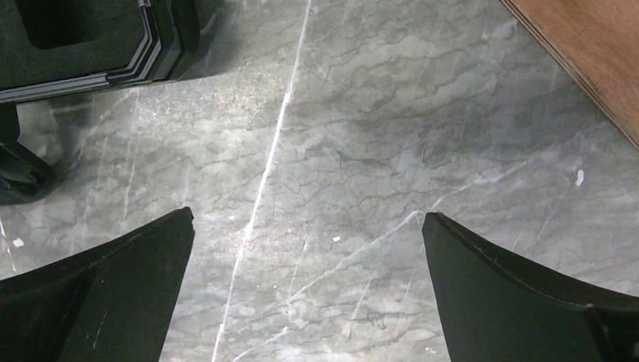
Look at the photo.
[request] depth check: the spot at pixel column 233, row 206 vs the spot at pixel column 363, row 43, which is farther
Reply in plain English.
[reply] As for the spot at pixel column 233, row 206 and the spot at pixel column 363, row 43, the farther away is the spot at pixel column 233, row 206.
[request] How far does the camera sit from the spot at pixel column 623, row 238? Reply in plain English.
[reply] The spot at pixel column 623, row 238 lies at roughly 205mm from the camera.
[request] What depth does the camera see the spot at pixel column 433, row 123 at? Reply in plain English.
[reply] Judging by eye, the spot at pixel column 433, row 123 is 201mm from the camera.
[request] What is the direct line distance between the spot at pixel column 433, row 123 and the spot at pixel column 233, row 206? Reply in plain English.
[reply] Straight-line distance, the spot at pixel column 433, row 123 to the spot at pixel column 233, row 206: 118mm.
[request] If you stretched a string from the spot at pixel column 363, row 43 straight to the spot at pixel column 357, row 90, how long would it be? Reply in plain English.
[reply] The distance separating the spot at pixel column 363, row 43 and the spot at pixel column 357, row 90 is roughly 23mm.
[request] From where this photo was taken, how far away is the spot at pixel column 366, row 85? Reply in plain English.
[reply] Relative to the camera, the spot at pixel column 366, row 85 sits at a depth of 200mm.
